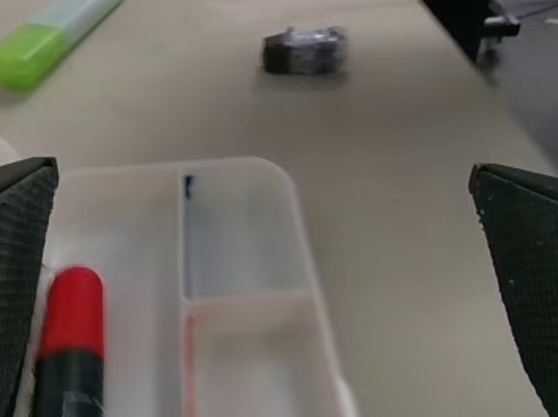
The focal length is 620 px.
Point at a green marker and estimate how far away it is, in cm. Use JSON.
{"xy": [37, 46], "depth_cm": 28.8}
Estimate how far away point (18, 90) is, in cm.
28.8
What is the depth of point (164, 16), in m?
0.35
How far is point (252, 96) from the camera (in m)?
0.28
